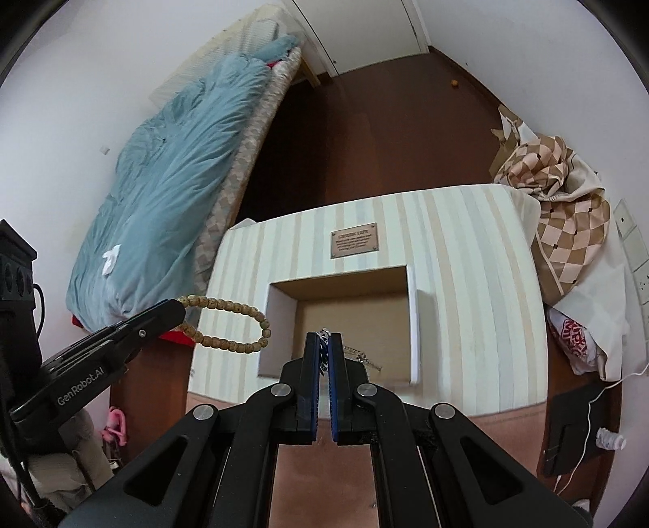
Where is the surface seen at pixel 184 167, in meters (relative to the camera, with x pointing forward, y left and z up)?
(0.562, 0.377, 0.297)

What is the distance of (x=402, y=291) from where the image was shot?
306mm

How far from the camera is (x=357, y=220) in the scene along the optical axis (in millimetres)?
385

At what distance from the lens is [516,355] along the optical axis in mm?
213

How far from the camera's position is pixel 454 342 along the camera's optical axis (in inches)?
10.09

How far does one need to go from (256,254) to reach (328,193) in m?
0.732

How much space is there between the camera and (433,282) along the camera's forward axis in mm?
297

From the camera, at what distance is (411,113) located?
1.097m

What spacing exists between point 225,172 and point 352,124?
968 mm

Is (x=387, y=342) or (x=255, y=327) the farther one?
(x=255, y=327)

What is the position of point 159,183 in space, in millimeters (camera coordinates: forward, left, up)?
(572, 470, 264)

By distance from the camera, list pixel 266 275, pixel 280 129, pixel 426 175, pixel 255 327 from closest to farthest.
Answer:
pixel 255 327 < pixel 266 275 < pixel 426 175 < pixel 280 129

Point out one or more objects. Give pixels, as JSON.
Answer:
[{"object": "silver metal chain", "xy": [362, 357]}]

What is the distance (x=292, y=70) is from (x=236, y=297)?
4.838 ft

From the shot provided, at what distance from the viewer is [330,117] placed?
4.559ft

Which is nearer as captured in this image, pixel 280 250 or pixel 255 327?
pixel 255 327

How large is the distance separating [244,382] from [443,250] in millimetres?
354

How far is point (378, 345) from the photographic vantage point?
0.294 m
